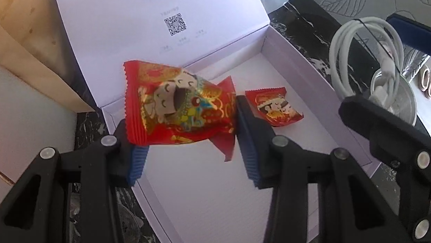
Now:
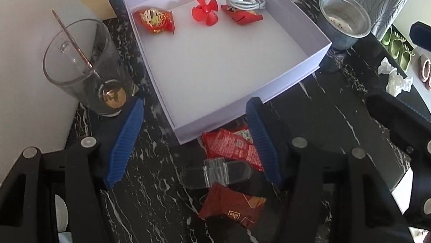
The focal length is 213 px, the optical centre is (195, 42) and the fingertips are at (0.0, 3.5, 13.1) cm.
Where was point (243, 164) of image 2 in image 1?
out of view
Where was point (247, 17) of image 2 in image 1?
[284, 120]
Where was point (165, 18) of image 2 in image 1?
[166, 132]
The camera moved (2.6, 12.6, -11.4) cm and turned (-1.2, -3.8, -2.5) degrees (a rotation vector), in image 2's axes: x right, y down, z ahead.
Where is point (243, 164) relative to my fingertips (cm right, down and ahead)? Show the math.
Same point in image 1: out of view, so can't triangulate
Depth by eye ≈ 19.9 cm
Right of the camera ≈ 5.2 cm
Down from the camera ≈ 13.1 cm
From the fingertips = (right, down, depth) − fingertips = (5.2, 13.1, 19.9) − (0.0, 3.5, 13.1) = (5.2, 9.6, 6.8) cm
Would closing now pinch that exact spot? no
